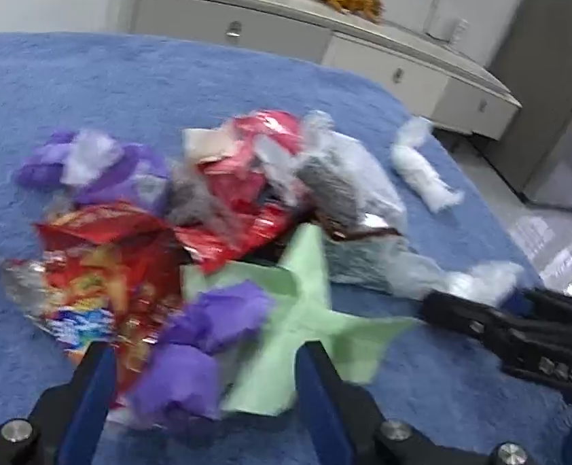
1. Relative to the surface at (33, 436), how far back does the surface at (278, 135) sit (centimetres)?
Approx. 21.3cm
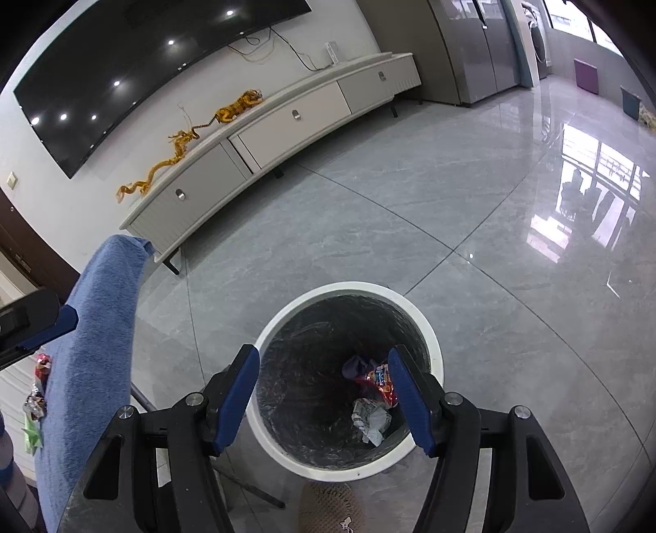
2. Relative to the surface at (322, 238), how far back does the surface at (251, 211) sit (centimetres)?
Approx. 31.2cm
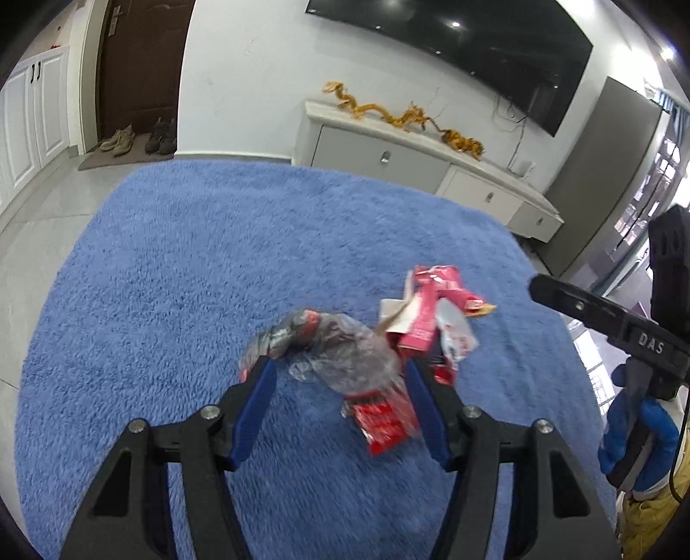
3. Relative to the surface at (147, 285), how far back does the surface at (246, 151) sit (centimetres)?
Approx. 95.4cm
